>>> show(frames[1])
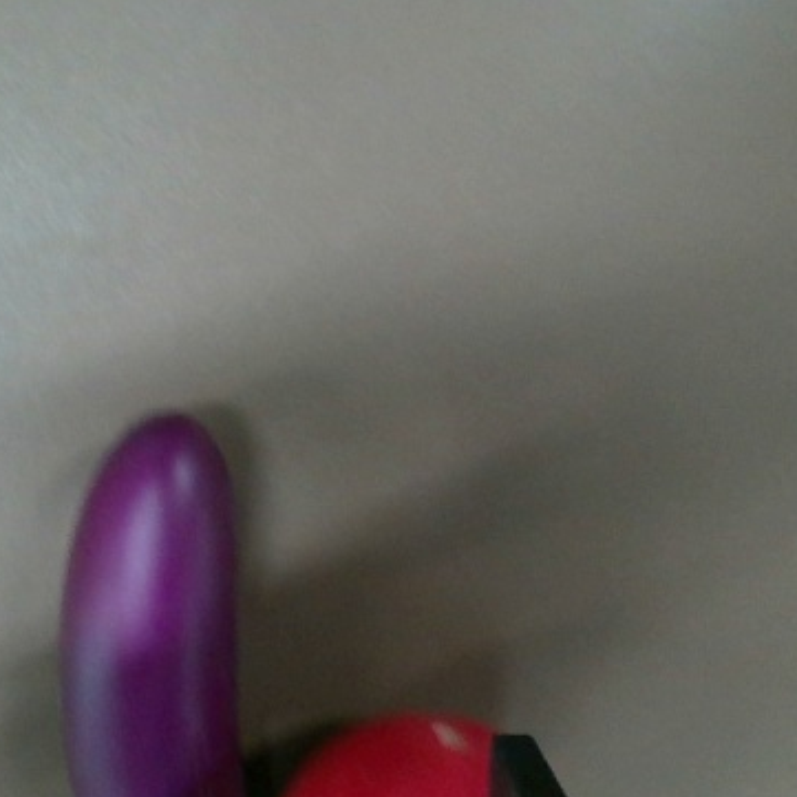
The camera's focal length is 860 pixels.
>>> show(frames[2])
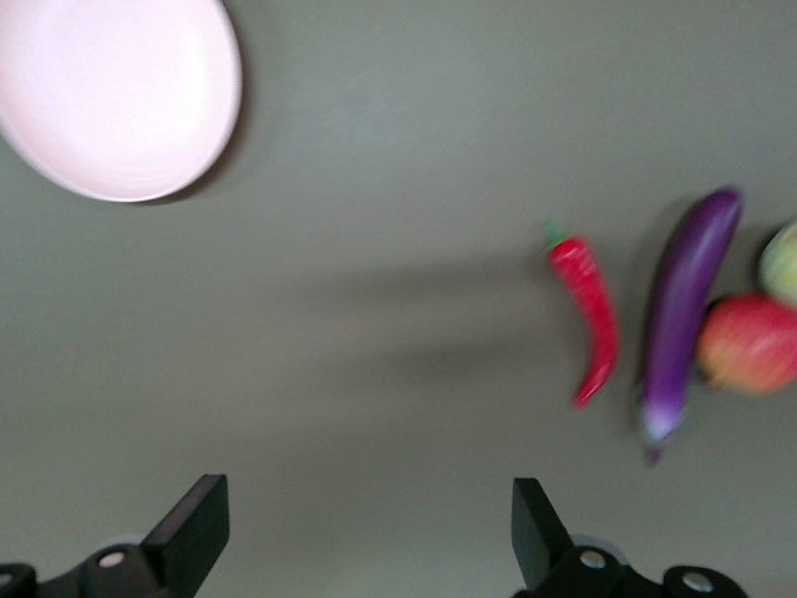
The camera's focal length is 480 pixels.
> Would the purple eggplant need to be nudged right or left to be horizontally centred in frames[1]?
right
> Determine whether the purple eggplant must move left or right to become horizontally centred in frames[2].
left
